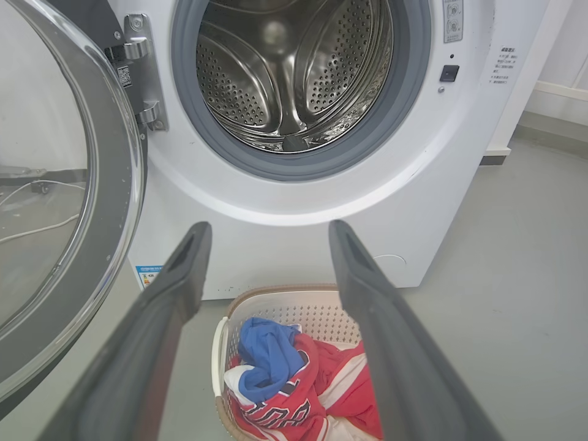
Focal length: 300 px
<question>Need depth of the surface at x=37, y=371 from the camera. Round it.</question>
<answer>0.22 m</answer>
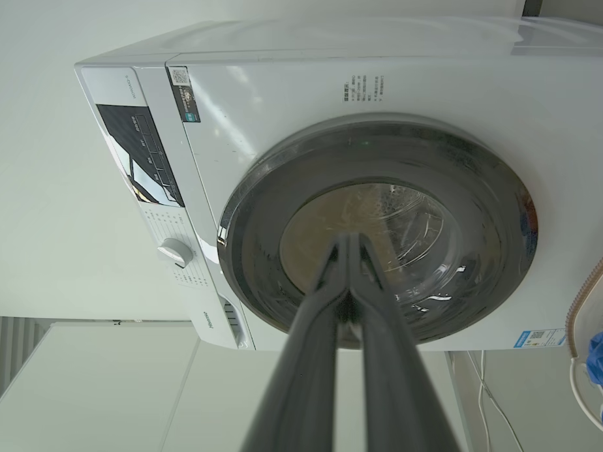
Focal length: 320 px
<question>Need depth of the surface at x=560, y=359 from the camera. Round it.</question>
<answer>0.71 m</answer>
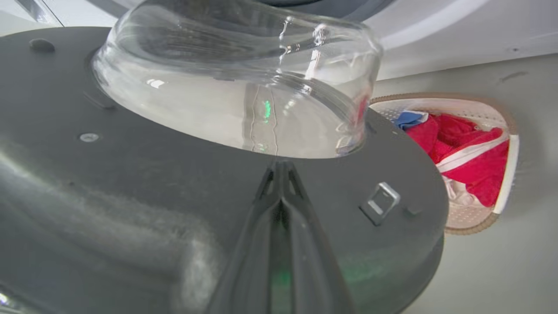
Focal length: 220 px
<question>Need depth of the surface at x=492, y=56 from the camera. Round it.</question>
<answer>0.36 m</answer>
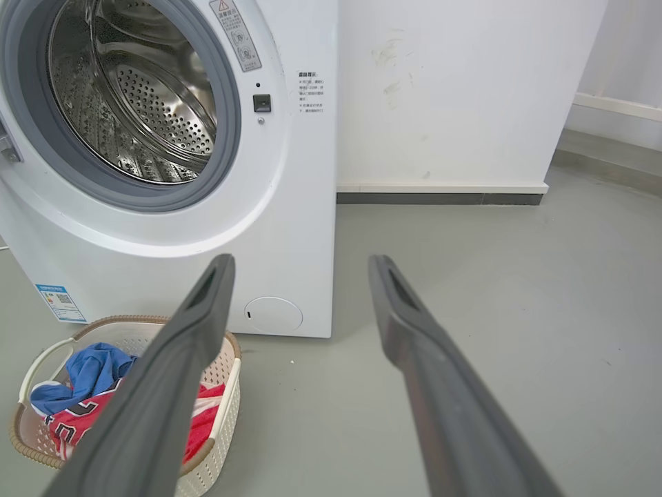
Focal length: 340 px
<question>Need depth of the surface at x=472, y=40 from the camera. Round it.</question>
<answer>0.89 m</answer>
